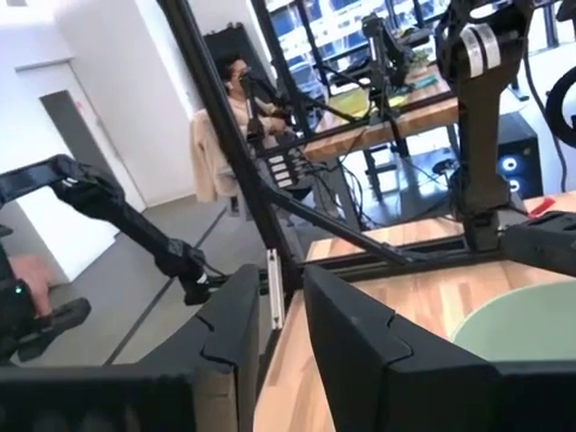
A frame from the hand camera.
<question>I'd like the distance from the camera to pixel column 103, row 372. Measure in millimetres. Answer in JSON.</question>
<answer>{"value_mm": 34}</answer>
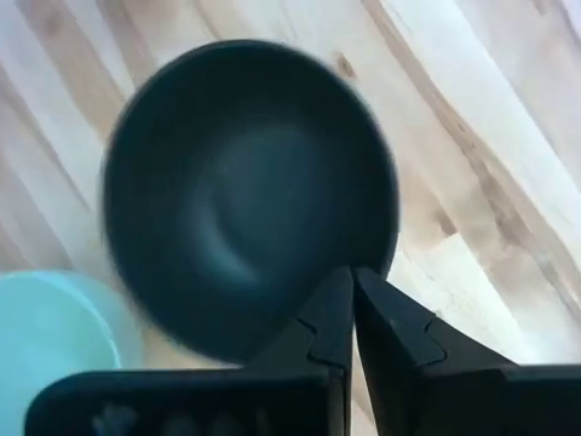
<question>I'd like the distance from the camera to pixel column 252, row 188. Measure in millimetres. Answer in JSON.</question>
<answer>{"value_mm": 231}</answer>
